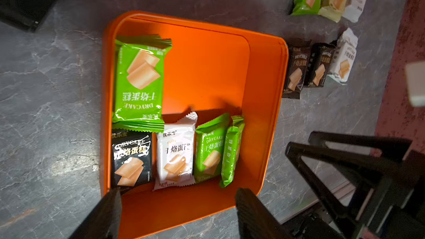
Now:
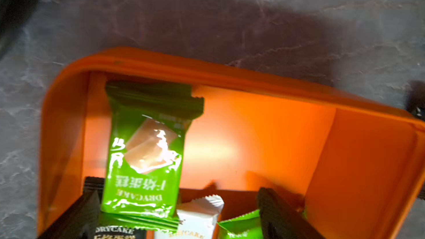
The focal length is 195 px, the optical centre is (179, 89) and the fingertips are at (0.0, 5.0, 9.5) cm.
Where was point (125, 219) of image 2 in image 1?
[131, 125]
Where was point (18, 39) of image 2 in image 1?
[48, 15]
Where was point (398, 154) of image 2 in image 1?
[277, 60]
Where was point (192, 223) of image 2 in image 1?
[180, 131]
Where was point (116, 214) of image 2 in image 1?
[125, 122]
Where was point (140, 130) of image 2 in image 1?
[136, 59]
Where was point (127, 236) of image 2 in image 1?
[140, 146]
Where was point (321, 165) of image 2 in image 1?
[247, 84]
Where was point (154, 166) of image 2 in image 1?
[146, 83]
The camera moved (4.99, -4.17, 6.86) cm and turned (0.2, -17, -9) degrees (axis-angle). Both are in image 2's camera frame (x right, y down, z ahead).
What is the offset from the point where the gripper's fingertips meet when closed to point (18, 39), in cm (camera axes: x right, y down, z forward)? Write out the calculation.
In image 1: (48, 15)
Lens distortion: small
Corrected for the turn = (48, 15) rotated by (-0.2, 17, 9) degrees = (131, 12)
Parallax in x = 131 - 18 = 113 px
Pixels from centre = 131 - 179 = -48 px
Depth = (focal length · move right - pixels from centre · move ahead) / parallax = (195 · 4.99 - (-48) · 6.86) / 113 = (973.05 - (-329.28)) / 113 = 1302.33 / 113 = 11.5 cm
Right of the camera ≈ -9.5 cm
Down from the camera ≈ -2.7 cm
Offset = (right, down, depth) - fingertips = (-9.5, -2.7, 11.5) - (0.0, 5.0, 9.5) = (-9.5, -7.7, 2.0) cm
Is that point where the fingertips would close? no
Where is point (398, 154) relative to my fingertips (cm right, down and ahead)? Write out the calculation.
In image 1: (277, 60)
Lens distortion: small, but non-square pixels can throw off triangulation
Depth by eye ≈ 10.9 cm
Right of the camera ≈ 12.3 cm
Down from the camera ≈ 3.4 cm
Offset = (right, down, depth) - fingertips = (12.3, 3.4, 10.9) - (0.0, 5.0, 9.5) = (12.3, -1.6, 1.4) cm
Is that point where the fingertips would close? no
